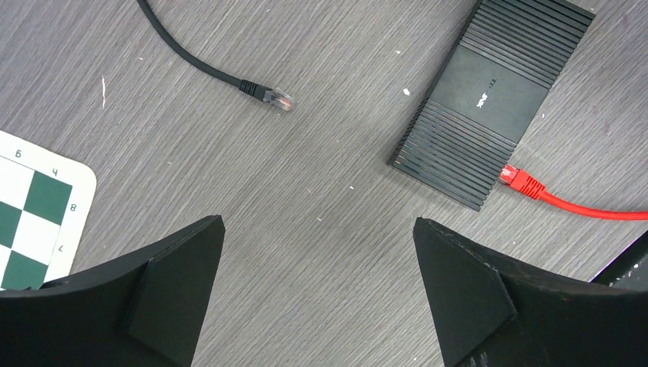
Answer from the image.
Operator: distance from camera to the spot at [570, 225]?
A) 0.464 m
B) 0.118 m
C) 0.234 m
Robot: C
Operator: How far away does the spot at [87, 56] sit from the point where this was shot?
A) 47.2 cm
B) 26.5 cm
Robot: B
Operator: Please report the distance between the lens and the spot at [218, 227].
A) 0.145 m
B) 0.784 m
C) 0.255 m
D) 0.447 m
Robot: A
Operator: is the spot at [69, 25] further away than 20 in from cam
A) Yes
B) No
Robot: B
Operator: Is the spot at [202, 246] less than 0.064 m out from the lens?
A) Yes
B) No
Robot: B
